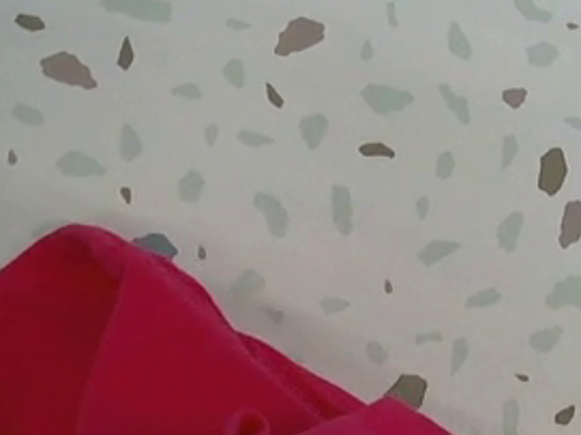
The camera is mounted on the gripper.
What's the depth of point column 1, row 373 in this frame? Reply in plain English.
Roughly 270 mm.

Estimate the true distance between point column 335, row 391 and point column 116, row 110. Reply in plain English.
Somewhere around 131 mm.

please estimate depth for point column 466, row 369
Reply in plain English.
Approximately 320 mm.

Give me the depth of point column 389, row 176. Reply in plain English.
About 332 mm.

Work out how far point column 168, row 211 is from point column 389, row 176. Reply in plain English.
Close to 87 mm.

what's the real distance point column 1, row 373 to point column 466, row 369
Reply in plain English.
171 mm

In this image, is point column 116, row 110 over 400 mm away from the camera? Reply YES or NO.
NO

